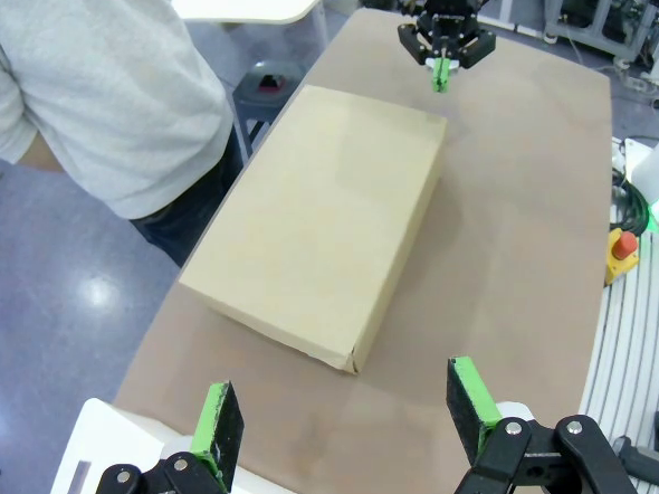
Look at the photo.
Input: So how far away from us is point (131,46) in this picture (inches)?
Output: Looks like 18.5 in.
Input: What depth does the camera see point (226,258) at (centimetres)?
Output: 45.0 cm from the camera.
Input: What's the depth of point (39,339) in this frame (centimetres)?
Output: Roughly 153.8 cm.
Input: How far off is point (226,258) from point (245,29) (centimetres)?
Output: The distance is about 245.3 cm.
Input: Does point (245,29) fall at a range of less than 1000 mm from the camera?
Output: no
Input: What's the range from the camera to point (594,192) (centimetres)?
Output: 56.0 cm from the camera.
